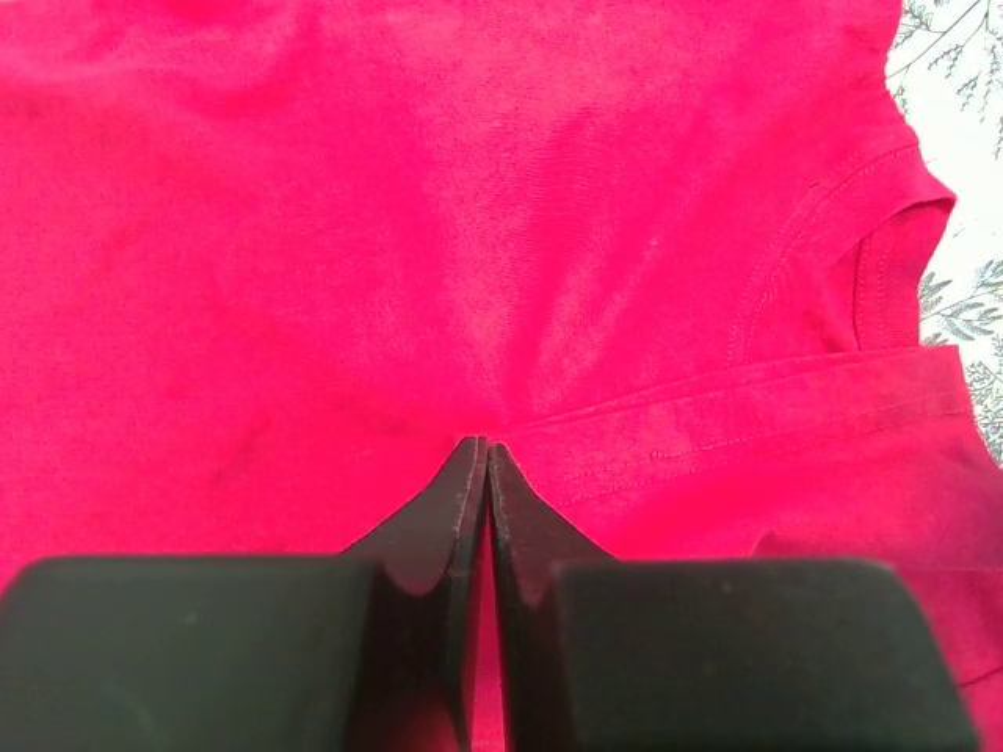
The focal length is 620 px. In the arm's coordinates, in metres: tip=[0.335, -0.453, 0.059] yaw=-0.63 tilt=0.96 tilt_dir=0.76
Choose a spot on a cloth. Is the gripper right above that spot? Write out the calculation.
Cloth: pixel (322, 242)
Spot straight below the gripper: (459, 449)
Error right in the picture ≈ -0.040 m
Error up in the picture ≈ 0.058 m
Picture right, in the arm's axes = (cos(yaw), sin(yaw)) = (cos(-0.63), sin(-0.63)) = (0.808, -0.589)
Picture up, in the arm's axes = (-sin(yaw), cos(yaw)) = (0.589, 0.808)
Move = error right * picture right + error up * picture up = -0.040 * (0.808, -0.589) + 0.058 * (0.589, 0.808) = (0.002, 0.070) m
Goal = tip + move = (0.335, -0.453) + (0.002, 0.070) = (0.337, -0.383) m
Distance to move = sqrt(0.002^2 + 0.070^2) = 0.070 m
Lined up (within 0.02 m)? 0.070 >= 0.02, so no
